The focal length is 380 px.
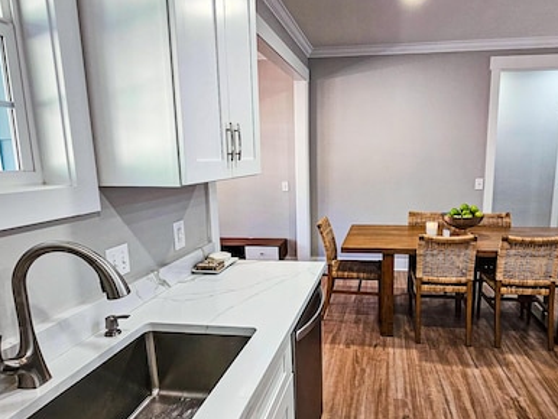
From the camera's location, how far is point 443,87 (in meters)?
4.12

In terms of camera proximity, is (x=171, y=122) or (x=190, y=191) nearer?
(x=171, y=122)

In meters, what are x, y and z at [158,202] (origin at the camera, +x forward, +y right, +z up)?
(1.63, -0.46, 0.02)

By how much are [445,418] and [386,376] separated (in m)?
0.48

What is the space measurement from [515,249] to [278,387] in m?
2.14

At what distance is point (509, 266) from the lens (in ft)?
8.32

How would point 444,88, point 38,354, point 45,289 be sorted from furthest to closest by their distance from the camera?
point 444,88 > point 45,289 > point 38,354

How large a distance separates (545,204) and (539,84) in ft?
5.35

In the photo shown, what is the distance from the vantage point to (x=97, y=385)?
1.11 m

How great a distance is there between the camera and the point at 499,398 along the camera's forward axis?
2.06 metres

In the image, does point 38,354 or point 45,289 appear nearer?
point 38,354

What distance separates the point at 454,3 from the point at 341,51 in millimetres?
1524

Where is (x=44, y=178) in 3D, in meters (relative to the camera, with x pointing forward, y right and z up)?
(1.21, -0.65, 0.08)

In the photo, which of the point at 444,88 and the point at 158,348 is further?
the point at 444,88

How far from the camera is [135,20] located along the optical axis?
1203 millimetres

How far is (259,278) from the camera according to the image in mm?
1681

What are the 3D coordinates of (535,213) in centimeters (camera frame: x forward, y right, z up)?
(491, 360, -5)

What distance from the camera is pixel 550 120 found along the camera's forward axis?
4.79 meters

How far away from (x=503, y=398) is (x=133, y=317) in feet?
6.81

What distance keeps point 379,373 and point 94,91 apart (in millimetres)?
2199

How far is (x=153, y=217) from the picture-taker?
63.4 inches

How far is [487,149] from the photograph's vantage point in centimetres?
404

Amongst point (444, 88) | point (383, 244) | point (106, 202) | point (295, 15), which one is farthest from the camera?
point (444, 88)
